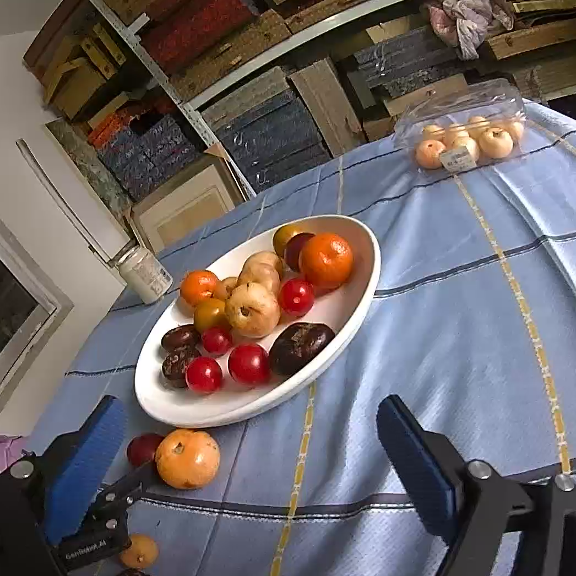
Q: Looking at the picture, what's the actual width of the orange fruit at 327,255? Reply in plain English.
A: The span of the orange fruit at 327,255 from edge to edge is 4 centimetres.
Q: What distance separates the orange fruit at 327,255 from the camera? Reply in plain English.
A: The distance from the camera to the orange fruit at 327,255 is 26 centimetres.
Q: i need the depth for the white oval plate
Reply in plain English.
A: The range from the camera to the white oval plate is 26 centimetres.
